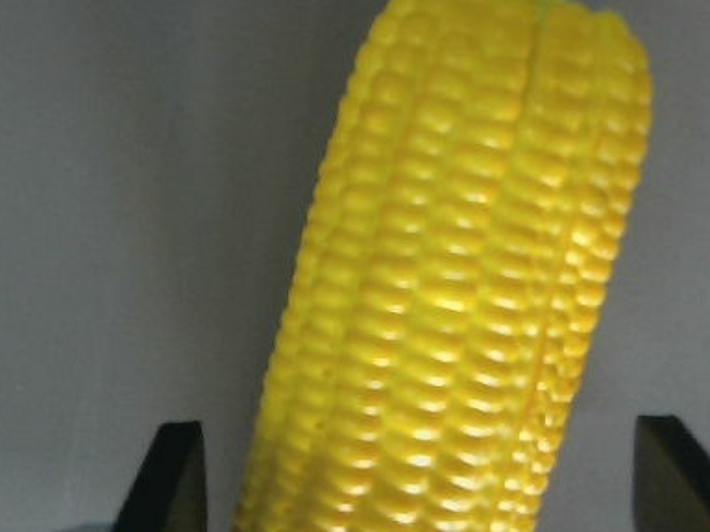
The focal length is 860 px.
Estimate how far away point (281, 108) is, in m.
0.168
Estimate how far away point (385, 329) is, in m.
0.125
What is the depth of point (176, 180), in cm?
16.6
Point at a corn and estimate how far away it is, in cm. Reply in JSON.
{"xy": [479, 178], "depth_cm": 12.4}
